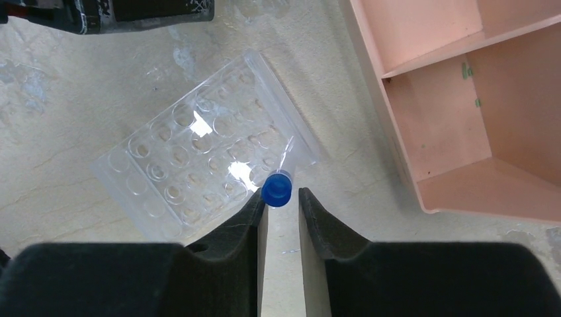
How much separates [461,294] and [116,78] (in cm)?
23.6

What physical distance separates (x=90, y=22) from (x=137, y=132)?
13.9 cm

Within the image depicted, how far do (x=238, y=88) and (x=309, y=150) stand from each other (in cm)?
6.5

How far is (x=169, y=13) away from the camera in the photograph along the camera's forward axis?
123 millimetres

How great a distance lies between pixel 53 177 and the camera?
235 millimetres

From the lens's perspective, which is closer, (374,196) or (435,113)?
(435,113)

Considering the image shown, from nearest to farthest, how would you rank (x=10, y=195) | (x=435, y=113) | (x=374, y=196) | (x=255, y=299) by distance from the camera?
1. (x=255, y=299)
2. (x=435, y=113)
3. (x=374, y=196)
4. (x=10, y=195)

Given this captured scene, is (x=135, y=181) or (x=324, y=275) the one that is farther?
(x=135, y=181)

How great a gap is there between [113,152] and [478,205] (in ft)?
0.816

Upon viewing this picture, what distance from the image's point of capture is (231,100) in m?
0.200

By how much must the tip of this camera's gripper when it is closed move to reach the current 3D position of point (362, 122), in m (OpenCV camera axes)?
(0.053, -0.043, 0.045)

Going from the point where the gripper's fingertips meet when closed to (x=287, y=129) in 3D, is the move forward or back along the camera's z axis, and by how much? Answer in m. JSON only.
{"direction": "forward", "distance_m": 0.052}

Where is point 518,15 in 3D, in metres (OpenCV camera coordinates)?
(0.099, -0.063, 0.120)

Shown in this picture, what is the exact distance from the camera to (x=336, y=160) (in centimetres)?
20.5

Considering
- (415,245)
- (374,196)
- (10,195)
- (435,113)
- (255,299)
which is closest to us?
(415,245)

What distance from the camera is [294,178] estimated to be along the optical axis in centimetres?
21.2

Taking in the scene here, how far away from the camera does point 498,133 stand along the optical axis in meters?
0.173

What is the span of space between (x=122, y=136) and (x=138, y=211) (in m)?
0.063

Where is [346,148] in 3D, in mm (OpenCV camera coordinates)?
(42, -11, 202)

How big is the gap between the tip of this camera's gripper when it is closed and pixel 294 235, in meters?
0.088

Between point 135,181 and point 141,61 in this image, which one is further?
point 135,181

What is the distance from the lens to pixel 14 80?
0.700 ft

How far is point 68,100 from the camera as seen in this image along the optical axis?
0.213m

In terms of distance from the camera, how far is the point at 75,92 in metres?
0.211

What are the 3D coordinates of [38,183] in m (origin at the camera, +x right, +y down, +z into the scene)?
(-0.208, 0.017, 0.238)

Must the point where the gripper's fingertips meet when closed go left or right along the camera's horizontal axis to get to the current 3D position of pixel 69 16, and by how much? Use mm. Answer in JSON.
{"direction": "left", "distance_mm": 64}

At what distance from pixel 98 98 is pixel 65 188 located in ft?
0.286
